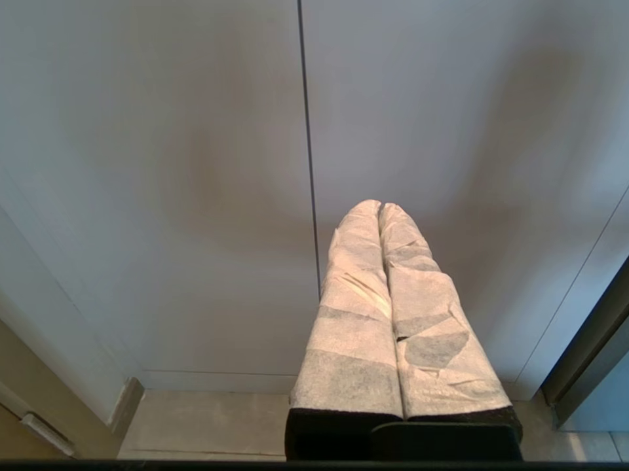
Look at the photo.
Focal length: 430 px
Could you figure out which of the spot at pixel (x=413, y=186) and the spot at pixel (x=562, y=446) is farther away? spot at pixel (x=562, y=446)
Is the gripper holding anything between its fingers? No, the fingers are together with nothing visible held between them.
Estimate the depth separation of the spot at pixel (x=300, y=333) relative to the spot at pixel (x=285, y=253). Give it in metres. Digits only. 0.168
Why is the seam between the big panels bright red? The seam isn't red; it's a thin dark line.
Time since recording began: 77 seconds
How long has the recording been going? It has been going for 77 seconds.
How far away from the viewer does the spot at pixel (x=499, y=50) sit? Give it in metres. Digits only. 0.472
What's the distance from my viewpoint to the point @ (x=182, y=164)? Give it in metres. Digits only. 0.609
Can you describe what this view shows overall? Two gripper fingers wrapped in pale, wrinkled tape reach up from the bottom of the view. Behind them are smooth, pale grey panels split by a thin dark vertical seam, with a strip of beige floor below and soft shadows on the surface.
